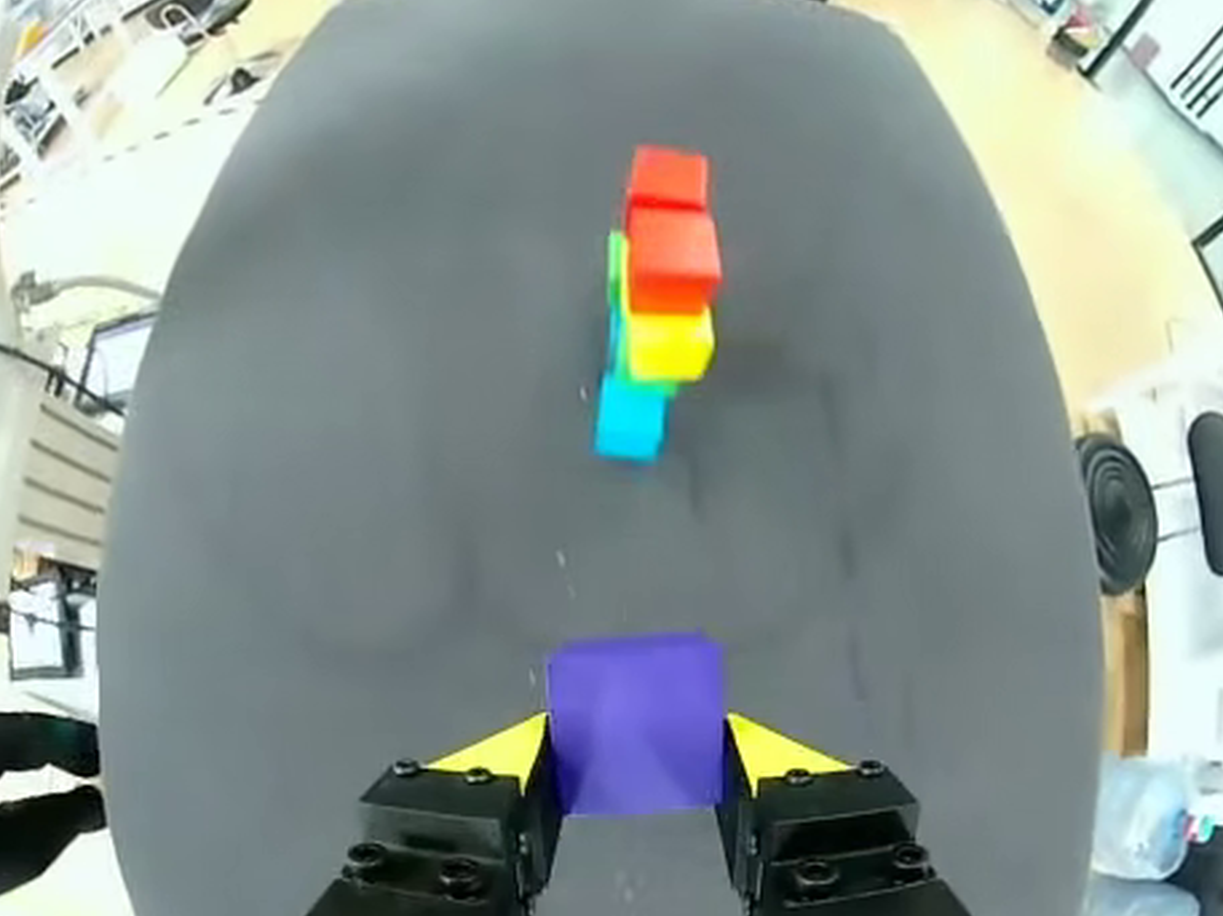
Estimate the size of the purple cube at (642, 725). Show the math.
Real size ≈ 3.4 cm
Edge pixels: (549, 732), (723, 720)
Apparent size = √((723 - 549)² + (732 - 720)²) = 174 px
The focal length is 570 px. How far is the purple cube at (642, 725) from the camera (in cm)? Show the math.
Distance = focal length × real size / apparent size = 570 × 3.4 / 174 = 11.1 cm
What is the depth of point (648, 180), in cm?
19.3
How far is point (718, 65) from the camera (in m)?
0.382
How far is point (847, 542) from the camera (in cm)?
29.7
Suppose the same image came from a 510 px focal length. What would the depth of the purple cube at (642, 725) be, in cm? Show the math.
Distance = focal length × real size / apparent size = 510 × 3.4 / 174 = 10.0 cm
